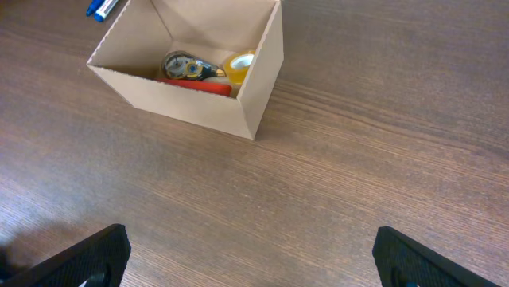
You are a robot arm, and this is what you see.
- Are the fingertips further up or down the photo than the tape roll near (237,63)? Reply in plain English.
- In the photo, the fingertips appear further down.
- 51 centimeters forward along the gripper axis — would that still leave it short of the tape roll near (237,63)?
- nope
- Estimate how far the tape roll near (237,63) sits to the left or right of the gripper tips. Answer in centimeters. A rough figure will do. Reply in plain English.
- In the left-right direction, the tape roll near (237,63) is displaced from the claw by 2 centimeters to the left.
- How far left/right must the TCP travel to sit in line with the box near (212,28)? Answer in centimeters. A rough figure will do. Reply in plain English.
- The horizontal offset in the image from the tool tip to the box near (212,28) is 6 centimeters to the left.
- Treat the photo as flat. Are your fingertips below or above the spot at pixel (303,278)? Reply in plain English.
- The fingertips appear above the spot at pixel (303,278) in the photo.
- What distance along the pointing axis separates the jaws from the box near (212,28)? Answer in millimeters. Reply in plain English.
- For the fingertips to be even with the box near (212,28), the arm must advance 325 millimeters.
